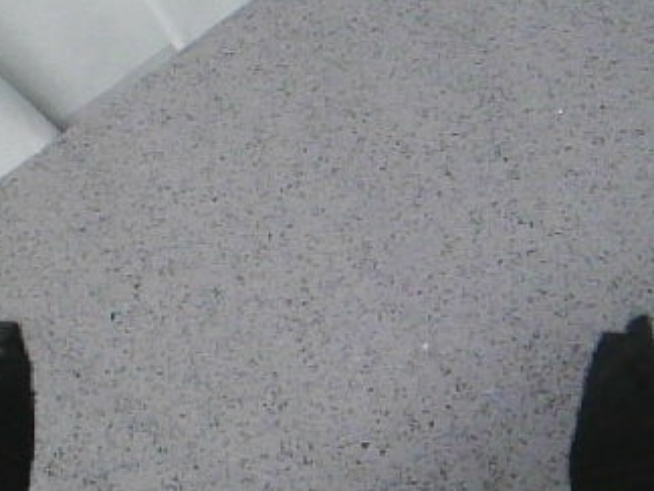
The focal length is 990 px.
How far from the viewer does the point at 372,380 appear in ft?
1.56

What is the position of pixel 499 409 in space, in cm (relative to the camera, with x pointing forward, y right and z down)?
(45.2, 7.6, 7.1)

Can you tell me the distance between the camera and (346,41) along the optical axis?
574 mm

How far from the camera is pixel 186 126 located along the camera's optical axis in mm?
581

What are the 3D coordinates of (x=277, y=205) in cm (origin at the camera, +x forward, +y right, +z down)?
(53.6, -2.7, -2.2)

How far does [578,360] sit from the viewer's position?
1.482 ft

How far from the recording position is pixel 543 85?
52.0 centimetres

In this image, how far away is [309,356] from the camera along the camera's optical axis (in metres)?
0.49

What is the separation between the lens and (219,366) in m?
0.50

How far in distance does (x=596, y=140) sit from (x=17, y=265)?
325 mm

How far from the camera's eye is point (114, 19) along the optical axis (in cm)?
58.1

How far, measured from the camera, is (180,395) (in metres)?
0.50

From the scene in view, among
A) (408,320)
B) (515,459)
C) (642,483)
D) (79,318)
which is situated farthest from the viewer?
(79,318)

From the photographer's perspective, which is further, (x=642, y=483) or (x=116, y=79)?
(x=116, y=79)

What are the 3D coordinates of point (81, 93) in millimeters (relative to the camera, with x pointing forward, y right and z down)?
(614, -154, -94)

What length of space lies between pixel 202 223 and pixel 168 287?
1.56 inches

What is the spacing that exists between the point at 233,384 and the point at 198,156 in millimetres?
140

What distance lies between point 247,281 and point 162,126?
12.4 centimetres

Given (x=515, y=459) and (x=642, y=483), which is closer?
(x=642, y=483)

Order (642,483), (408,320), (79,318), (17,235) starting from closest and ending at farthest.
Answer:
1. (642,483)
2. (408,320)
3. (79,318)
4. (17,235)

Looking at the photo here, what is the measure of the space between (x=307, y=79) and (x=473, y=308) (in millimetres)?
174

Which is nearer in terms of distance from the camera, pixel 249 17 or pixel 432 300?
pixel 432 300

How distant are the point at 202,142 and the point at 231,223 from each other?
0.06 meters
